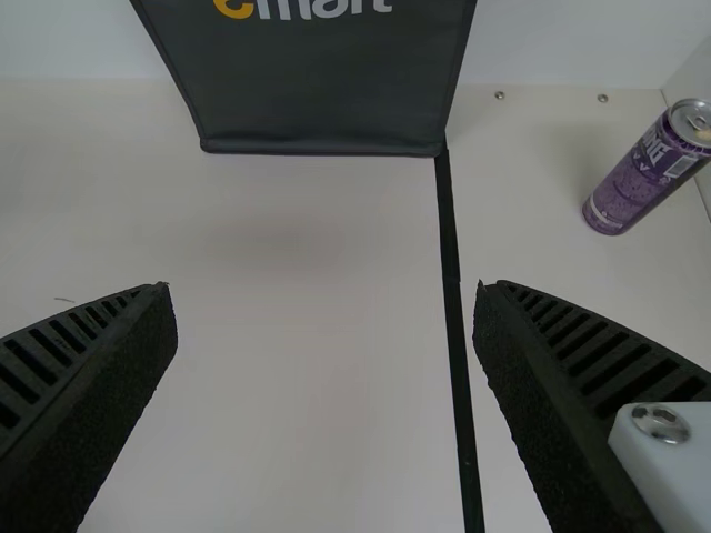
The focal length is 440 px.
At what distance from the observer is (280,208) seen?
1.668 ft

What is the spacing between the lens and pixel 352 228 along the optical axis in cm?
49.9

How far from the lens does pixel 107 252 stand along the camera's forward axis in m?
0.48

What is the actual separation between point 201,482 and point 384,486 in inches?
6.46

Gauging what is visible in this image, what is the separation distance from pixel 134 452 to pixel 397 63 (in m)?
0.45

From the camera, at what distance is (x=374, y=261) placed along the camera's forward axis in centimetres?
48.1

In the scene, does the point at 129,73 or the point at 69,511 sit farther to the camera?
the point at 129,73

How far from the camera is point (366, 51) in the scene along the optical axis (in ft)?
1.37

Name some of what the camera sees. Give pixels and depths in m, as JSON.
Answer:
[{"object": "purple can", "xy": [647, 171], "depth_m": 0.402}]

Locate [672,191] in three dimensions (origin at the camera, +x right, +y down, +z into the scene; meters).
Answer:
(0.305, -0.072, 0.416)

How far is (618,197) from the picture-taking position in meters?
0.45

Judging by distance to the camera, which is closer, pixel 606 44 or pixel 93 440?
pixel 93 440

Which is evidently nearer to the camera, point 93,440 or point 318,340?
point 93,440

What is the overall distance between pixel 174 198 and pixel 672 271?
57.4 cm

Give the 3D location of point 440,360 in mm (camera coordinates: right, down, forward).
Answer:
(84, 94, 436)

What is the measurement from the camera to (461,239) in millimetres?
494

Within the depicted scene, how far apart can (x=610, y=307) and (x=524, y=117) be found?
0.27 metres

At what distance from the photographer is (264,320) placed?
452 mm
